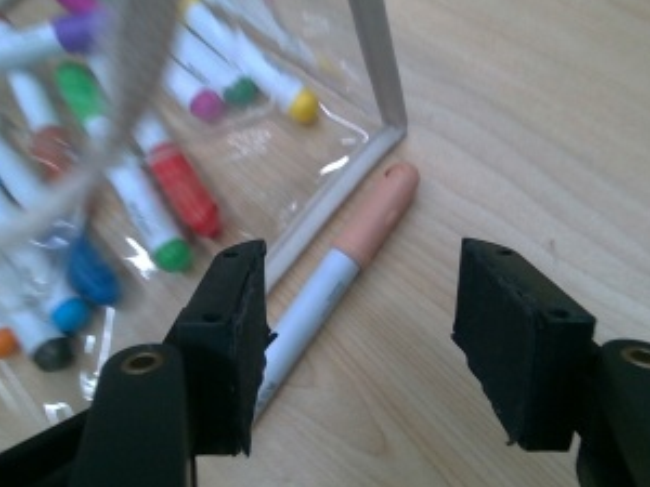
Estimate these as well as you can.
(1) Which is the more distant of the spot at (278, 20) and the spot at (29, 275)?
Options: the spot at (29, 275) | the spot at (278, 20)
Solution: the spot at (278, 20)
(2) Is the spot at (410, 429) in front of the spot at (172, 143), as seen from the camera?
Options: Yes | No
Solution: Yes
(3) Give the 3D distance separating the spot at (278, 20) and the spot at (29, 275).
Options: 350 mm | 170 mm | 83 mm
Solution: 170 mm
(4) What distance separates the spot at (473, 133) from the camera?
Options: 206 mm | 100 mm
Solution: 206 mm
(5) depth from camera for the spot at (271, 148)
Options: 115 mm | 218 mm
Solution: 218 mm
